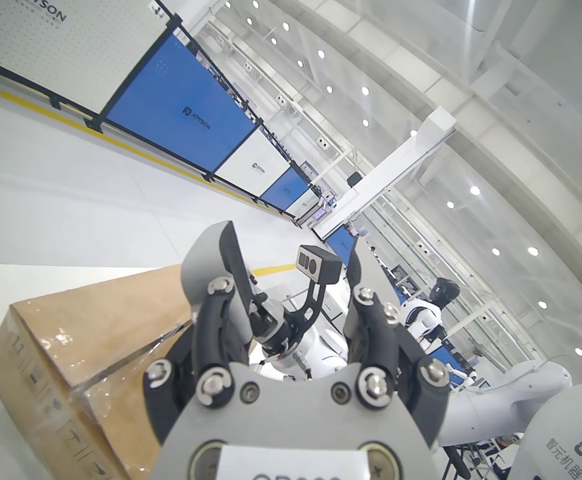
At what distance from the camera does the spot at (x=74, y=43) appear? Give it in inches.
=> Around 51 in.
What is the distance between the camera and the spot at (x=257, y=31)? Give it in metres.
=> Looks like 7.83 m.
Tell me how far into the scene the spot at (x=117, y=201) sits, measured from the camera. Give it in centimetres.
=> 148 cm.
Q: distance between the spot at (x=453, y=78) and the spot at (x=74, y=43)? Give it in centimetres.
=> I get 874 cm.
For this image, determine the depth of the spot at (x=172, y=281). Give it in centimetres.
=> 40 cm or so.
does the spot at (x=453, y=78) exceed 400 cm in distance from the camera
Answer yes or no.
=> yes
